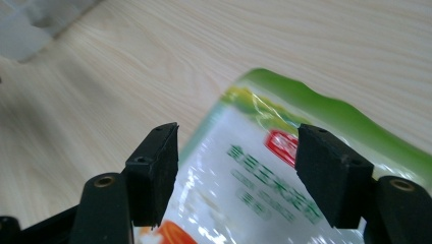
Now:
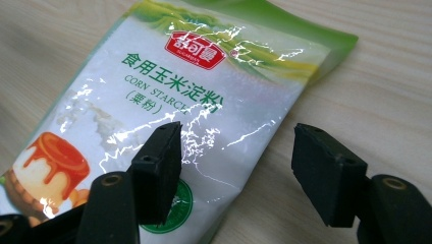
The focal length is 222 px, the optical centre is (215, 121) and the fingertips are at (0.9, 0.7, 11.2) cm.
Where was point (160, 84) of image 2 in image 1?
[264, 186]
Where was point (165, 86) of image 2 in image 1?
[269, 189]
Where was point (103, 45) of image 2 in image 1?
[208, 131]
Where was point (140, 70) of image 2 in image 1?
[244, 166]
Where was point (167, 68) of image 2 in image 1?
[269, 168]
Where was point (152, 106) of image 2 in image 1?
[262, 210]
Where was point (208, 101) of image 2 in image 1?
[311, 212]
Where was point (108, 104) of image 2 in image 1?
[221, 200]
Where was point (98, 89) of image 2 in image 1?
[209, 182]
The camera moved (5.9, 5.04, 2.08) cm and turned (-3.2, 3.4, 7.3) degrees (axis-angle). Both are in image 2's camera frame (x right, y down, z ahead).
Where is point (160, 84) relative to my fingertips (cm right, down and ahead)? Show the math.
Same point in image 1: (264, 186)
Lens distortion: small
With the camera's turn undone = (264, 186) rotated by (3.2, -3.4, -7.3) degrees = (257, 166)
Shift in x = 257 - 160 = 97 px
Pixels from centre = 257 - 215 = 42 px
Depth = (focal length * move right - pixels from centre * move ahead) / shift = (222 * 5.9 - 42 * 2.08) / 97 = (1309.8 - 87.36) / 97 = 1222.44 / 97 = 12.6 cm
Right of the camera = (x - centre x) * depth / focal length = (160 - 215) * 12.6 / 222 = -3.1 cm
Down from the camera = (y - centre y) * depth / focal length = (84 - 121) * 12.6 / 222 = -2.1 cm
From the fingertips = (right, down, depth) - fingertips = (-3.1, -2.1, 12.6) - (0.9, 0.7, 11.2) = (-4.0, -2.8, 1.4) cm
Is that point where the fingertips would close? no
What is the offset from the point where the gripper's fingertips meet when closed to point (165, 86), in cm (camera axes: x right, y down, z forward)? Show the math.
Same point in image 1: (269, 189)
Lens distortion: small
With the camera's turn undone = (269, 189) rotated by (3.2, -3.4, -7.3) degrees = (262, 169)
Shift in x = 262 - 165 = 97 px
Pixels from centre = 262 - 215 = 47 px
Depth = (focal length * move right - pixels from centre * move ahead) / shift = (222 * 5.9 - 47 * 2.08) / 97 = (1309.8 - 97.76) / 97 = 1212.04 / 97 = 12.5 cm
Right of the camera = (x - centre x) * depth / focal length = (165 - 215) * 12.5 / 222 = -2.8 cm
Down from the camera = (y - centre y) * depth / focal length = (86 - 121) * 12.5 / 222 = -2.0 cm
From the fingertips = (right, down, depth) - fingertips = (-2.8, -2.0, 12.5) - (0.9, 0.7, 11.2) = (-3.7, -2.7, 1.3) cm
Is that point where the fingertips would close? no
